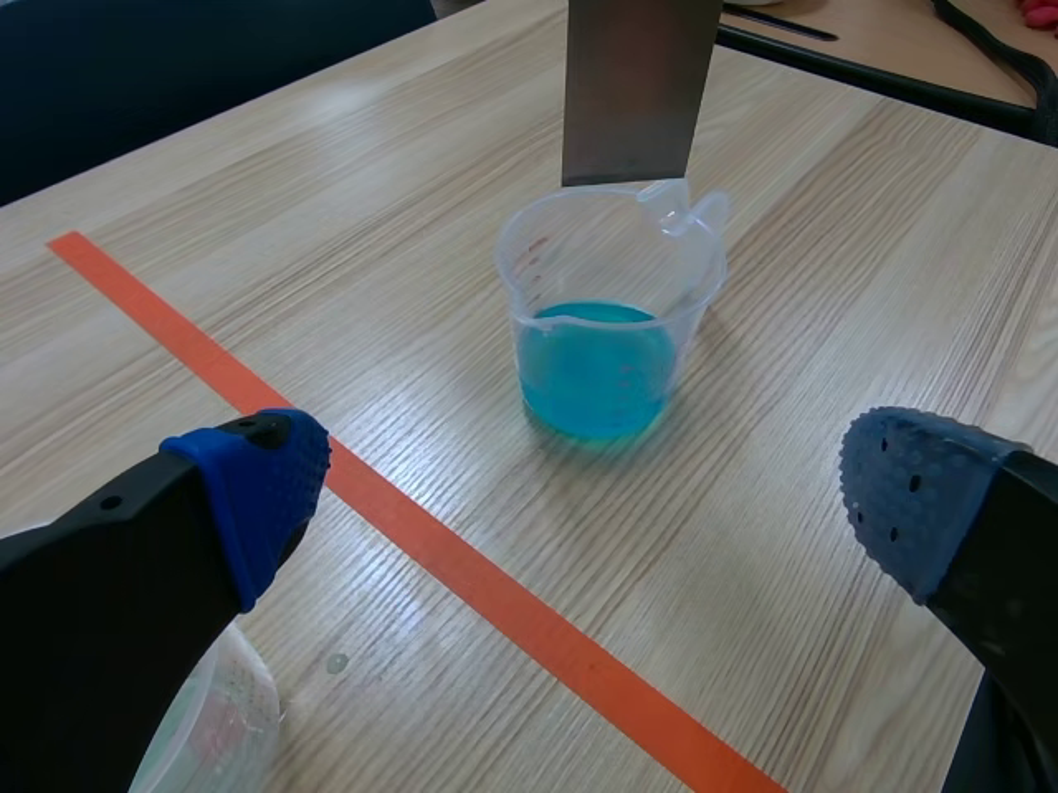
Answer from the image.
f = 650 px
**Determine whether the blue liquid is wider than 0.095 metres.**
no

